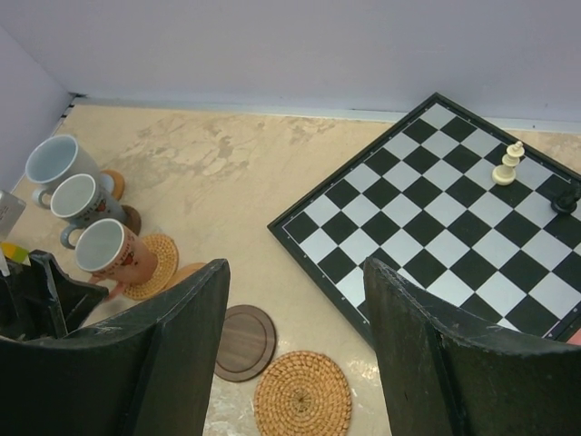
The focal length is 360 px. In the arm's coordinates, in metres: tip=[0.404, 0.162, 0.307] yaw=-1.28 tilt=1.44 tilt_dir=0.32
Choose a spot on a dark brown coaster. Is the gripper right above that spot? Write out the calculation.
Dark brown coaster: pixel (249, 333)
Spot straight below the gripper: (358, 375)
Offset right in the image: about -0.125 m
Offset up in the image: about 0.050 m
Image right, in the arm's axes = (cos(yaw), sin(yaw)) = (cos(-1.28), sin(-1.28)) = (0.287, -0.958)
Image up, in the arm's axes = (-sin(yaw), cos(yaw)) = (0.958, 0.287)
Move = offset right * image right + offset up * image up = -0.125 * (0.287, -0.958) + 0.050 * (0.958, 0.287) = (0.012, 0.134) m
Target = tip + move = (0.404, 0.162) + (0.012, 0.134) = (0.416, 0.296) m
Distance to move = sqrt(0.012^2 + 0.134^2) = 0.135 m
Lined up (within 0.02 m)? 0.135 >= 0.02, so no
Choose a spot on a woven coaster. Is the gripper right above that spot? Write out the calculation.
Woven coaster: pixel (301, 395)
Spot straight below the gripper: (358, 375)
Offset right in the image: about -0.062 m
Offset up in the image: about -0.019 m
Image right, in the arm's axes = (cos(yaw), sin(yaw)) = (cos(-1.28), sin(-1.28)) = (0.287, -0.958)
Image up, in the arm's axes = (-sin(yaw), cos(yaw)) = (0.958, 0.287)
Move = offset right * image right + offset up * image up = -0.062 * (0.287, -0.958) + (-0.019) * (0.958, 0.287) = (-0.036, 0.054) m
Target = tip + move = (0.404, 0.162) + (-0.036, 0.054) = (0.368, 0.216) m
Distance to move = sqrt((-0.036)^2 + 0.054^2) = 0.065 m
Lined up (within 0.02 m)? 0.065 >= 0.02, so no
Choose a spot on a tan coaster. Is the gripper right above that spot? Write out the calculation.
Tan coaster: pixel (162, 245)
Spot straight below the gripper: (358, 375)
Offset right in the image: about -0.265 m
Offset up in the image: about 0.183 m
Image right, in the arm's axes = (cos(yaw), sin(yaw)) = (cos(-1.28), sin(-1.28)) = (0.287, -0.958)
Image up, in the arm's axes = (-sin(yaw), cos(yaw)) = (0.958, 0.287)
Move = offset right * image right + offset up * image up = -0.265 * (0.287, -0.958) + 0.183 * (0.958, 0.287) = (0.099, 0.306) m
Target = tip + move = (0.404, 0.162) + (0.099, 0.306) = (0.503, 0.468) m
Distance to move = sqrt(0.099^2 + 0.306^2) = 0.322 m
Lined up (within 0.02 m)? 0.322 >= 0.02, so no
